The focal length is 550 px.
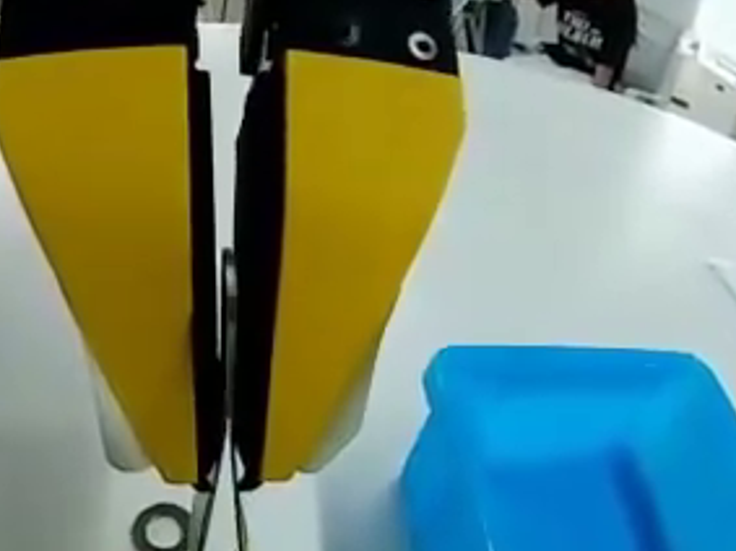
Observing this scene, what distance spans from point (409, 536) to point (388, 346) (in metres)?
0.083

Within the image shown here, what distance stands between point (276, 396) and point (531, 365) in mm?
117

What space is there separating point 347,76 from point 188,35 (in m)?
0.017

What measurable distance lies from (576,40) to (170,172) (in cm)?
223.9

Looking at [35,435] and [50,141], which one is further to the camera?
[35,435]

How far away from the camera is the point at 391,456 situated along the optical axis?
0.594 ft

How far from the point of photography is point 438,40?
0.197 ft

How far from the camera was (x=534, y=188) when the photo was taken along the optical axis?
1.265 feet

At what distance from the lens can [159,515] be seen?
14.2 centimetres

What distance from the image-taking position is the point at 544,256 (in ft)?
1.026

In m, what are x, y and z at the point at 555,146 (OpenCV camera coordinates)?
(0.175, -0.117, 0.475)

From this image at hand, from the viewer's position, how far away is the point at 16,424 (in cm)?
15.2

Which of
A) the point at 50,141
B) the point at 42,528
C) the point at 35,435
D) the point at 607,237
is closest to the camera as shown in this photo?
the point at 50,141

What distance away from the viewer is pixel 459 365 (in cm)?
14.8

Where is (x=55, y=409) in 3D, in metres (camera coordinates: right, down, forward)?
(-0.105, 0.045, 0.161)

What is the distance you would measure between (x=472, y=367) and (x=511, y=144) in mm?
340

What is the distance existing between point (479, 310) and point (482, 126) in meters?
0.261

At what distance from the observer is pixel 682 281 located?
339 millimetres

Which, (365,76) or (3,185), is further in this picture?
(3,185)

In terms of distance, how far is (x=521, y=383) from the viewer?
0.160m

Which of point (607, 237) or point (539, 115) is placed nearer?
point (607, 237)

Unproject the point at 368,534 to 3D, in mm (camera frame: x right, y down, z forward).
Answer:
(3, 78, 156)

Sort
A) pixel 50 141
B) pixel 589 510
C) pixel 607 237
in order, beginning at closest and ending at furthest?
pixel 50 141 < pixel 589 510 < pixel 607 237
